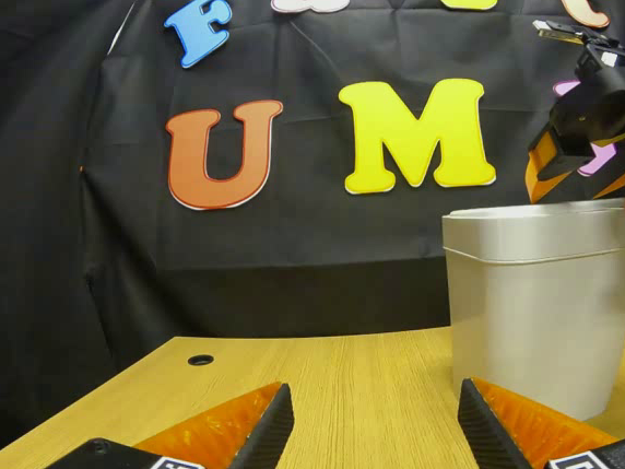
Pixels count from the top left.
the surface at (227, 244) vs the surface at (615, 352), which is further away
The surface at (227, 244)

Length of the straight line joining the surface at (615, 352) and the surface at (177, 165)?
87.7 centimeters

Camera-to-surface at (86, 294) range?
73.2 centimeters

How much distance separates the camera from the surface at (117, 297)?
76.9 centimeters

